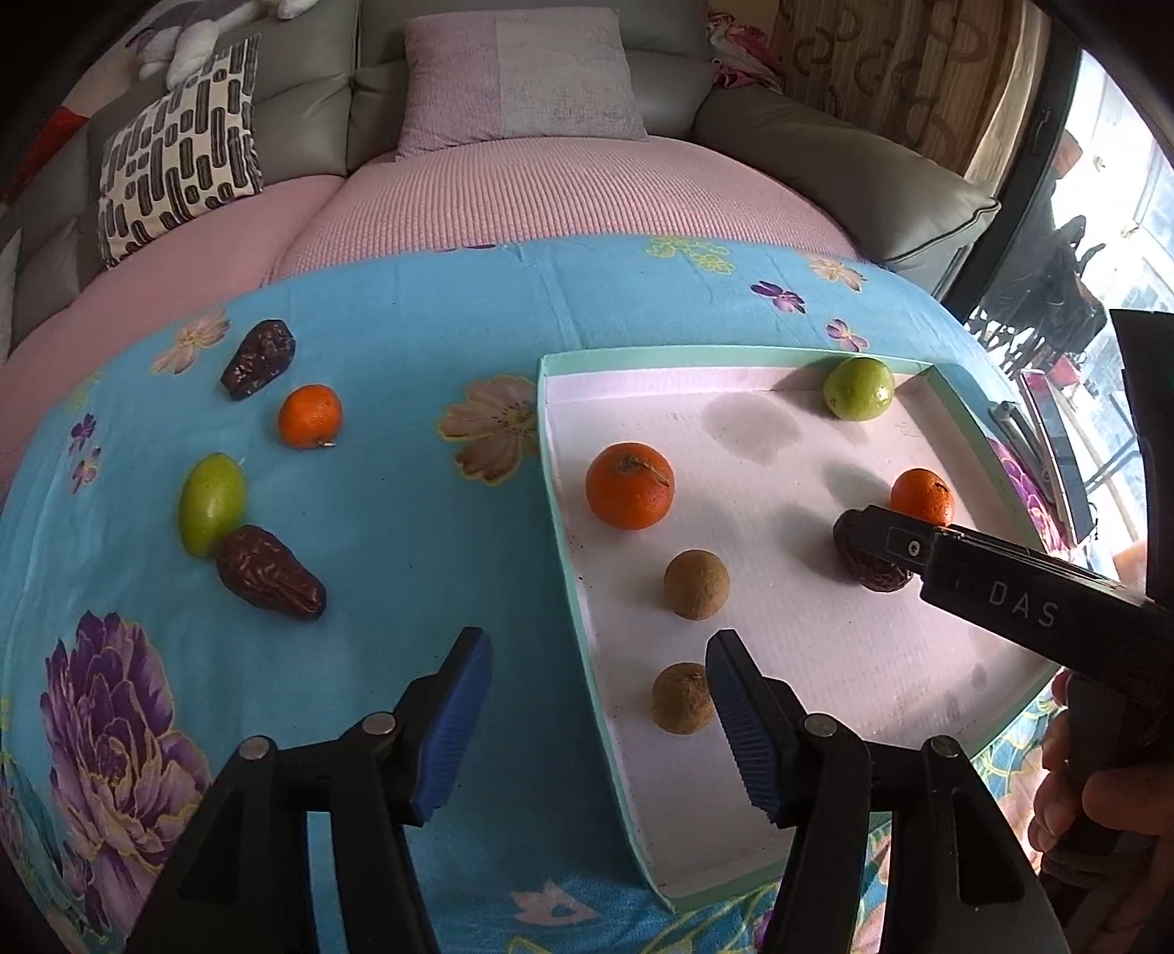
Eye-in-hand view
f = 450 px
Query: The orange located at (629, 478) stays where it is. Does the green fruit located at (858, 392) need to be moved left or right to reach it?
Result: left
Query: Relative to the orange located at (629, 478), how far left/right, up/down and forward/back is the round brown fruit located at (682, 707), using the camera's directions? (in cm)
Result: 1.6 right, 7.7 down, 3.2 back
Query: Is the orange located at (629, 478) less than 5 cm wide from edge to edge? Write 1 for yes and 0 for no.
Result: 1
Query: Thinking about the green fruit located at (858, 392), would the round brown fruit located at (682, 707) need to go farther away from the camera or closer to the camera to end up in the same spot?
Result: farther
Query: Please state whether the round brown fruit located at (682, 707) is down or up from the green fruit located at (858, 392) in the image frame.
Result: down
